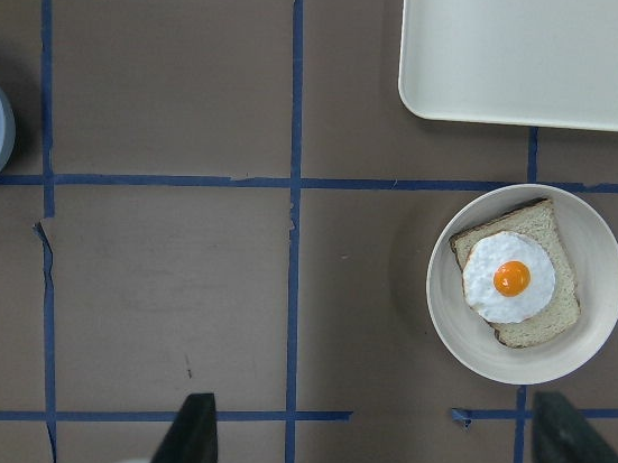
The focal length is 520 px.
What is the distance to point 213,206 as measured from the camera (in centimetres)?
52.0

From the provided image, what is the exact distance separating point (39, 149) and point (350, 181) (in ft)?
0.998

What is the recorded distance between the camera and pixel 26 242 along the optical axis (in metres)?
0.521

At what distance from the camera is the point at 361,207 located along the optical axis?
1.713ft

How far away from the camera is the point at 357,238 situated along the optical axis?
525 mm

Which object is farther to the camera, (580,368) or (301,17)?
(580,368)

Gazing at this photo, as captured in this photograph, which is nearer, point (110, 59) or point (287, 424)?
point (110, 59)

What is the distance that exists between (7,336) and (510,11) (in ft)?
1.955

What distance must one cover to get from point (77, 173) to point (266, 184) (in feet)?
0.601

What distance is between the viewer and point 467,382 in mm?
539

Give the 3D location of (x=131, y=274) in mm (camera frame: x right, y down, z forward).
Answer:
(-176, 42, 525)

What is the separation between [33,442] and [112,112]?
0.341 m

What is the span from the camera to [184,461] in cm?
11.8

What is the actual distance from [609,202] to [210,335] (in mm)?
432

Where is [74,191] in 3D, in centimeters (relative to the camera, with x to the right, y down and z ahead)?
(-22.9, -4.0, 51.7)

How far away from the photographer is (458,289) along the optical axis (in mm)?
519

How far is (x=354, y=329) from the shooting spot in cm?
53.3

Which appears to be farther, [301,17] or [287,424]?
[287,424]

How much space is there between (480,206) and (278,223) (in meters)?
0.200

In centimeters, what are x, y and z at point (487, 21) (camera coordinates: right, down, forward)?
(17.7, -20.9, 50.7)

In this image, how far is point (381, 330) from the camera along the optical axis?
53.3 centimetres
